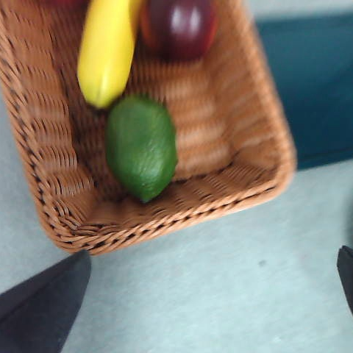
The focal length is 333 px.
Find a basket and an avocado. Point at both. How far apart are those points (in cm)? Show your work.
Basket: at (262, 146), depth ≈ 28.1 cm
Avocado: at (141, 146), depth ≈ 24.9 cm
Offset across the image ≈ 9.4 cm
Depth offset = 28.1 - 24.9 = 3.2 cm
Total distance = sqrt(offset across the image^2 + depth offset^2) = sqrt(9.4^2 + 3.2^2) = 9.9 cm
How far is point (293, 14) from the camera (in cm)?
35.1
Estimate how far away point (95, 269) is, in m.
0.29
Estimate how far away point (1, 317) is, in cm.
7.9
